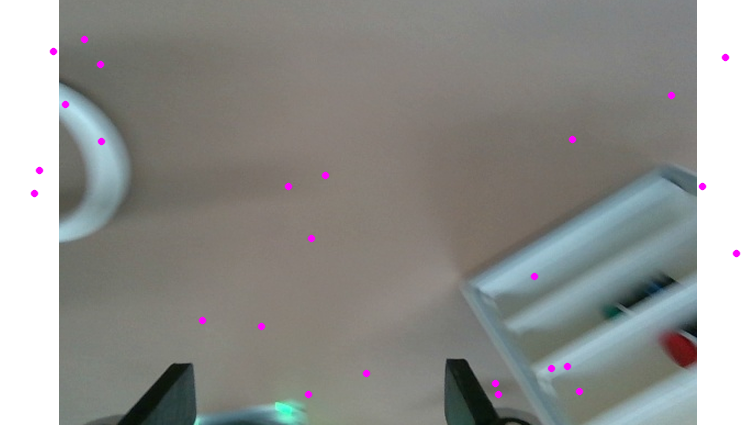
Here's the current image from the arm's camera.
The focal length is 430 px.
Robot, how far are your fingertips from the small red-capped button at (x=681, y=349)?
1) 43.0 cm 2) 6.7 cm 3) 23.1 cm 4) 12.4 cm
1) 43.0 cm
